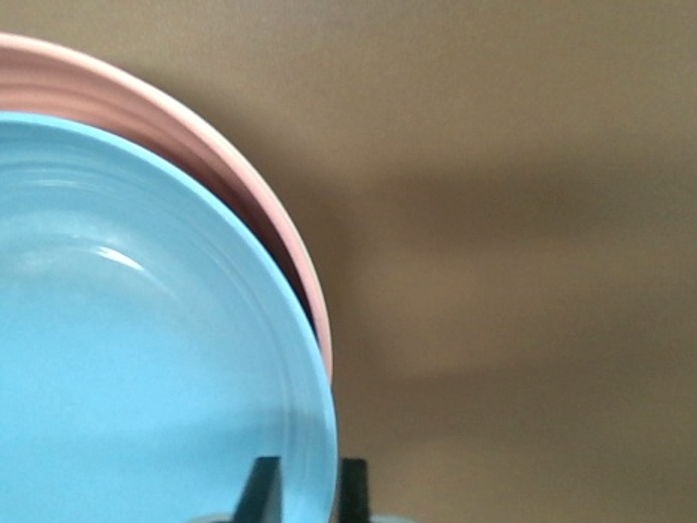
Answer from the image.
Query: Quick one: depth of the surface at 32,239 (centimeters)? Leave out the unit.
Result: 16.4
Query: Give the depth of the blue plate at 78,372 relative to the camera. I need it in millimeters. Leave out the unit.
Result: 174
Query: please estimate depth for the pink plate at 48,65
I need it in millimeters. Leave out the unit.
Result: 153
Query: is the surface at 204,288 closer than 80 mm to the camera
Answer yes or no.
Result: no
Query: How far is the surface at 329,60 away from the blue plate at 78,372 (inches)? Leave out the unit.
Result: 4.9
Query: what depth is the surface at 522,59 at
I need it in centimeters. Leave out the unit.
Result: 18.8
